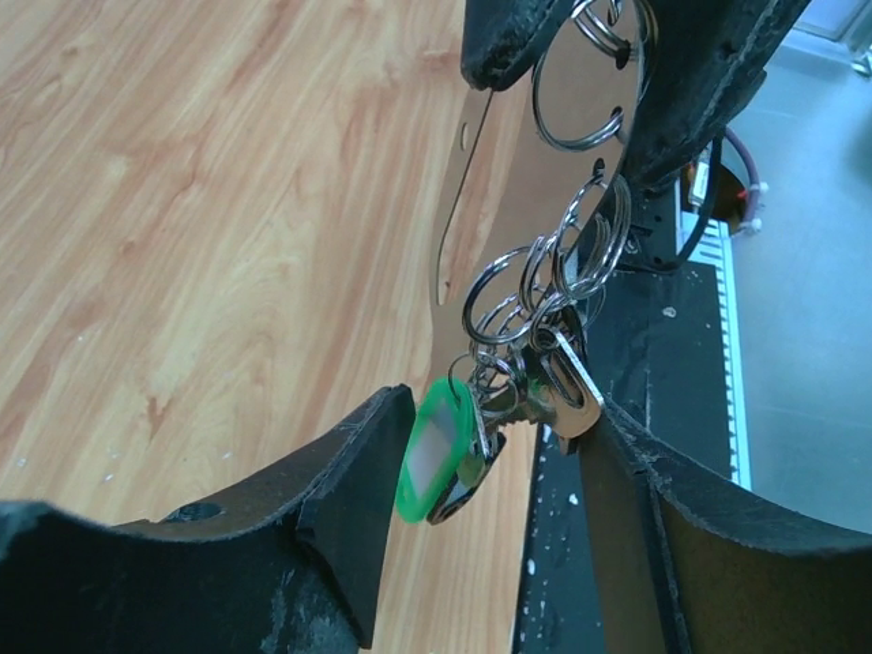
Operator: Lateral offset direction of the green tag relative to the TCP: left or right?
Robot: left
